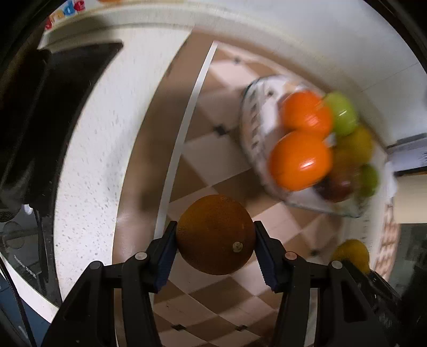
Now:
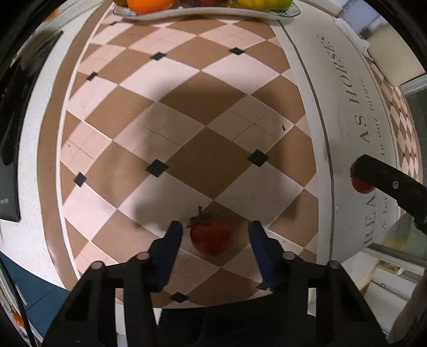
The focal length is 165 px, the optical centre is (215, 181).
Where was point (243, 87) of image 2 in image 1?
hidden
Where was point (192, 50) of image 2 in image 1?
[301, 240]
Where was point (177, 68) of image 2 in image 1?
hidden
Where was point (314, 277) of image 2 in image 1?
on the gripper
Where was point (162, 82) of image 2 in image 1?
hidden
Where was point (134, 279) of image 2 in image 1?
on the gripper
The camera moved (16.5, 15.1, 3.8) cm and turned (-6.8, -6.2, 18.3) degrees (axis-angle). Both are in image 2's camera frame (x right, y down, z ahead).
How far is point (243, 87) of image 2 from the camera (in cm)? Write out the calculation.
Same point in image 1: hidden, so can't triangulate
Estimated depth ≈ 13.4 cm
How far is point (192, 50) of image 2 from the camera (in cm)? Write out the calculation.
Same point in image 1: (301, 240)
Lens distortion: too large to triangulate
Estimated depth ≈ 13.0 cm
